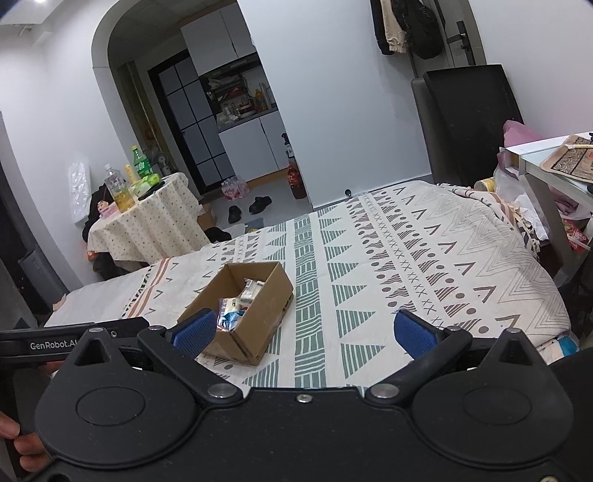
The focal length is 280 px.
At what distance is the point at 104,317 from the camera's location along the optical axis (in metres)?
0.819

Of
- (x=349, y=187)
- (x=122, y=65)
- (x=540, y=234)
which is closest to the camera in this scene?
(x=540, y=234)

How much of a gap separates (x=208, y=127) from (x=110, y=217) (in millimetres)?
2532

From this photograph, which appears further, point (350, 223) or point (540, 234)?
point (350, 223)

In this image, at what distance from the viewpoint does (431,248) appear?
571mm

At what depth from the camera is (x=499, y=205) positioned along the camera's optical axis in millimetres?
526

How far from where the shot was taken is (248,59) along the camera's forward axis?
2.471m

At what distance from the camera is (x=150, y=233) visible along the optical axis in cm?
108.8

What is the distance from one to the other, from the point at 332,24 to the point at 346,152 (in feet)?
2.853

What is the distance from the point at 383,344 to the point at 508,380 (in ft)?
1.304

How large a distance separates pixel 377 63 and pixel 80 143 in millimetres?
2214

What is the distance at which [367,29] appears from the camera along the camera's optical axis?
1.295m

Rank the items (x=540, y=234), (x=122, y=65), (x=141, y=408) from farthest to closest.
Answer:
(x=122, y=65)
(x=540, y=234)
(x=141, y=408)

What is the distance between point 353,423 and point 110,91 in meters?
2.393

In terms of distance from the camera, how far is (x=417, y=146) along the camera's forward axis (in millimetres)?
1707

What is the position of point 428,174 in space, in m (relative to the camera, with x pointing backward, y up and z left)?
(-1.813, 0.496, -0.902)

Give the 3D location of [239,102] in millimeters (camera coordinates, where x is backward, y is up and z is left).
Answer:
(-2920, 1677, 770)

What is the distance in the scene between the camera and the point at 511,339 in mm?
68

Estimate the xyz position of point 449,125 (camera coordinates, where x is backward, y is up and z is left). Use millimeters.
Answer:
(-717, 368, -452)

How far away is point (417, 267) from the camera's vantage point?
1.784 feet

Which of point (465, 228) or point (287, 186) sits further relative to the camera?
point (287, 186)

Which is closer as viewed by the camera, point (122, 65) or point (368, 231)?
point (368, 231)

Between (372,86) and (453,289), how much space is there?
4.968ft
